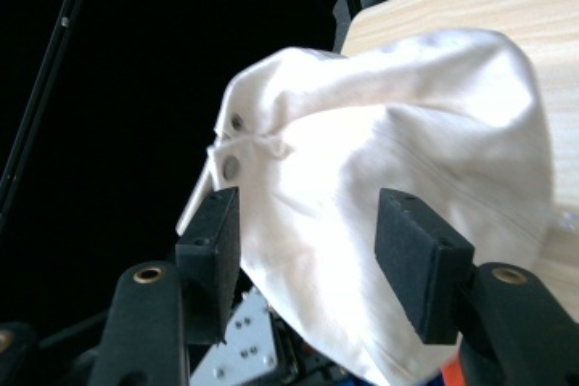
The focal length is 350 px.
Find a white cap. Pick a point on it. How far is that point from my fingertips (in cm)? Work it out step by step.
Where the fingertips would meet: at (306, 213), depth ≈ 11.2 cm
White cap: at (388, 161), depth ≈ 15.6 cm
Ahead = object depth − fingertip depth = 15.6 − 11.2 = 4.4 cm
Right of the fingertips ≈ 4.0 cm
Down from the fingertips ≈ -2.0 cm
Distance = √(ahead² + right² + down²) = √(4.4² + 4.0² + (-2.0)²) = 6.3 cm
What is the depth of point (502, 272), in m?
0.072
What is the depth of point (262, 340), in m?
0.250
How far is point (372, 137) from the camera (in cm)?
15.6
